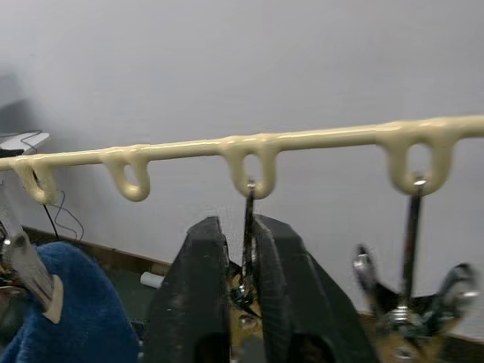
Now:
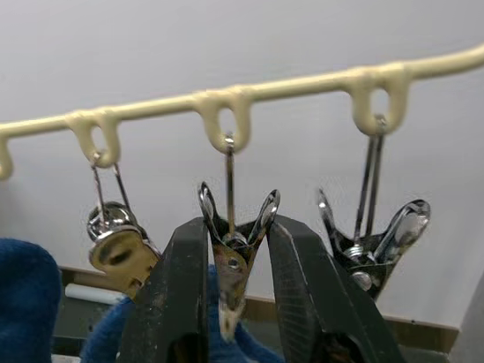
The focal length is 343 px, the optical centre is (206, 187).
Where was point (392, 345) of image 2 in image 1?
on the gripper
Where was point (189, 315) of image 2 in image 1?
on the gripper
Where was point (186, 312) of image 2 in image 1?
on the gripper
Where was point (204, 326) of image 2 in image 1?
on the gripper
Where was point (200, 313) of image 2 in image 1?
on the gripper
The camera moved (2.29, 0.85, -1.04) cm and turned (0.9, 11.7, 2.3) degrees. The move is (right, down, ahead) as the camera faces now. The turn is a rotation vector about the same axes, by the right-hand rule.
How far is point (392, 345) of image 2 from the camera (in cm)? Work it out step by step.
Match in image 1: it moves with the camera, so can't triangulate
Depth ≈ 6.0 cm
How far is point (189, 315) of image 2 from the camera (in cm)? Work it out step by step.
Match in image 1: it moves with the camera, so can't triangulate
Depth ≈ 6.3 cm
